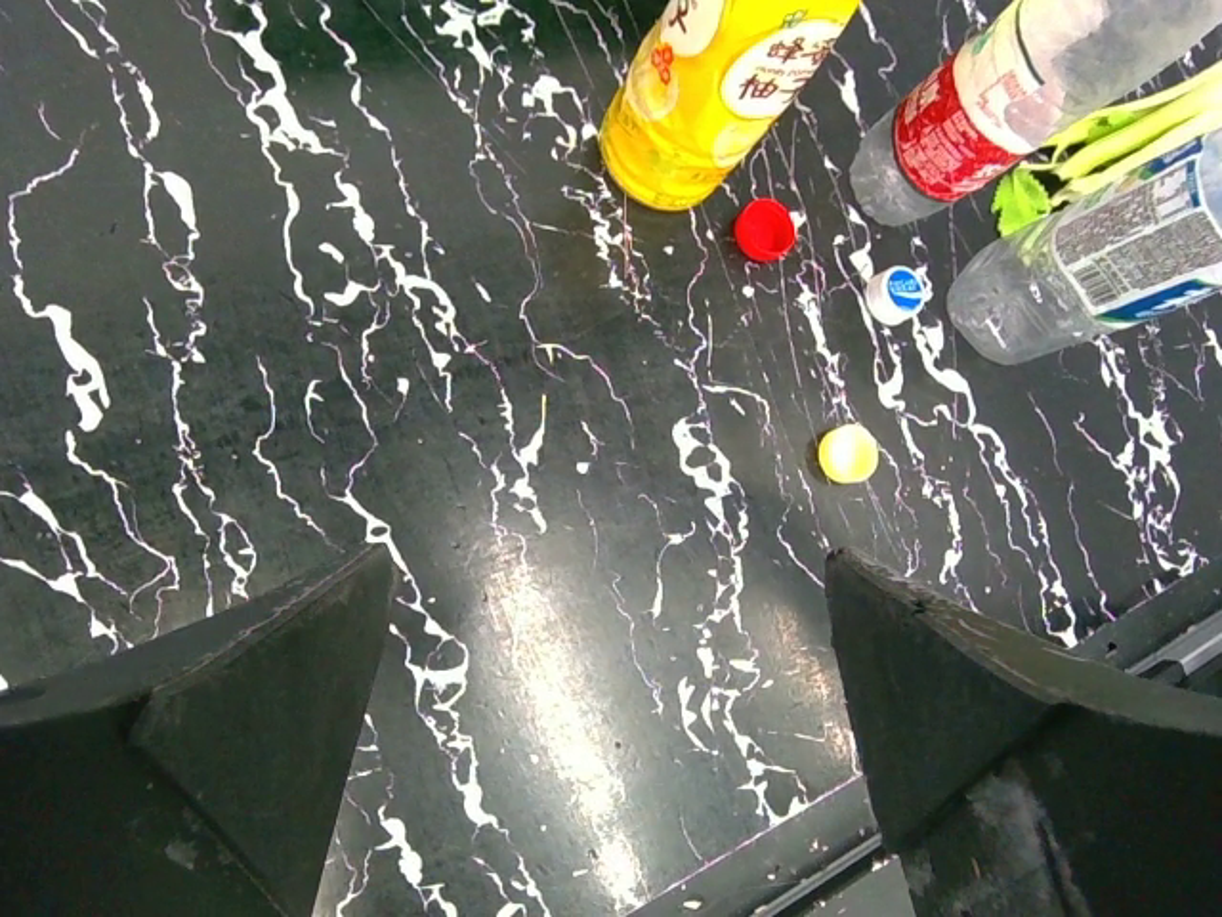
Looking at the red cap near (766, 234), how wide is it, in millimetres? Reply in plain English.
For the red cap near (766, 234), the width is 32 mm.
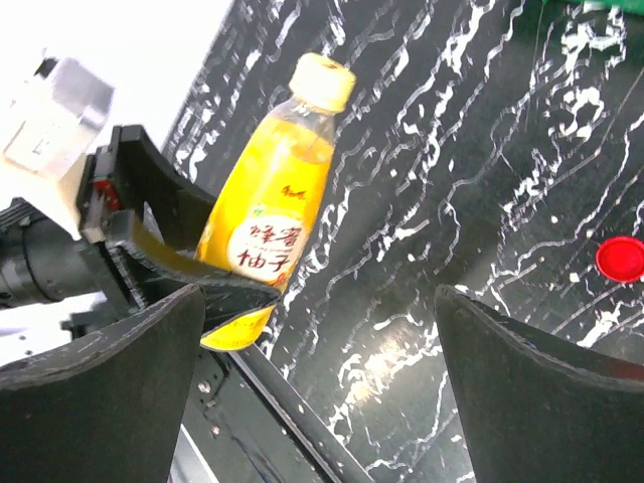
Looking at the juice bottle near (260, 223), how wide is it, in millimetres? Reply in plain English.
For the juice bottle near (260, 223), the width is 51 mm.
